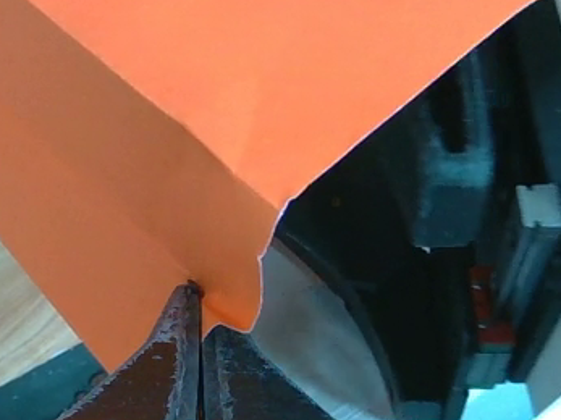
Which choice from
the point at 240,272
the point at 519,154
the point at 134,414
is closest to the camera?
the point at 134,414

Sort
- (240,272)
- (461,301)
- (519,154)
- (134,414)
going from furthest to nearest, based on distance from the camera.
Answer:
(461,301) → (519,154) → (240,272) → (134,414)

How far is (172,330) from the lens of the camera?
110mm

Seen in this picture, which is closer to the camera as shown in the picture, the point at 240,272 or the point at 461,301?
the point at 240,272

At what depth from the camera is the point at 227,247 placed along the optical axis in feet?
0.387

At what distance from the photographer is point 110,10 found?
0.402ft

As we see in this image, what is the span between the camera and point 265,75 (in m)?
0.116

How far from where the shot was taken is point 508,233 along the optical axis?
13.9cm

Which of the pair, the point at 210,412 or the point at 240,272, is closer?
the point at 210,412

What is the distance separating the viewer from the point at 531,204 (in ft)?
0.430

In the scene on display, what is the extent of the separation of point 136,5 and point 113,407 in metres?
0.074

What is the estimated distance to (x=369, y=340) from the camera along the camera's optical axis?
20.5 centimetres

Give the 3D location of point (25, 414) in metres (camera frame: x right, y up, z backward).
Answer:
(-0.128, -0.102, -0.336)

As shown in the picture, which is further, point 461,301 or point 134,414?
point 461,301

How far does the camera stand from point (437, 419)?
0.194m

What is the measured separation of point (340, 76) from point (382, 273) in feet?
0.343

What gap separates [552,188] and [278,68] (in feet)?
0.184

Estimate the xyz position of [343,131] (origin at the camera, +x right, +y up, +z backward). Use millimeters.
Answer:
(10, 12, -112)

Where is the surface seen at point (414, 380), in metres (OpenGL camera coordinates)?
(0.036, -0.046, -0.193)

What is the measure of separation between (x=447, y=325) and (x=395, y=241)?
0.132 ft

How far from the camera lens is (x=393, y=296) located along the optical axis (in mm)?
207

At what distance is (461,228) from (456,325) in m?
0.056

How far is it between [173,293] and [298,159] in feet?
0.135
